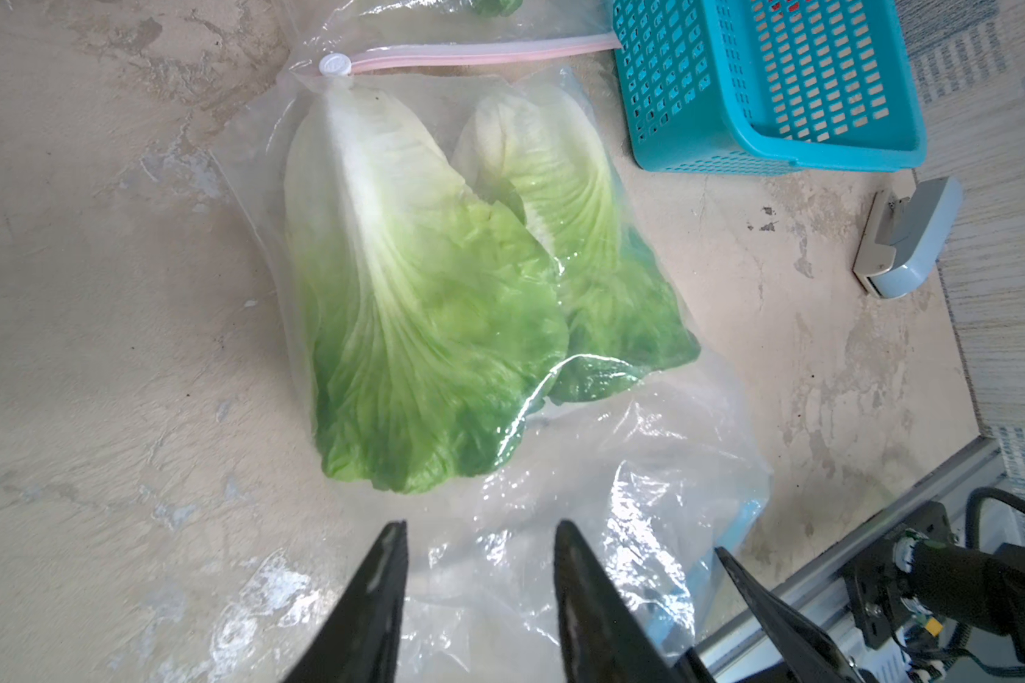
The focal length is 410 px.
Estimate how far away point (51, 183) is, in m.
0.190
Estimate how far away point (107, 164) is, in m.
0.200
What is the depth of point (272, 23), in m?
0.239
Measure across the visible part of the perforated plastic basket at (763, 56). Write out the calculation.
True size ≈ 25.0 cm
Opposite edges: (617, 63), (907, 63)
Size in pixels = 907 - 617 = 290 px
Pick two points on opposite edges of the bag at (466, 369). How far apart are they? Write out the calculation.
True size ≈ 18.7 cm
Opposite edges: (312, 424), (676, 296)
Size in pixels = √((676 - 312)² + (424 - 296)²) = 386 px
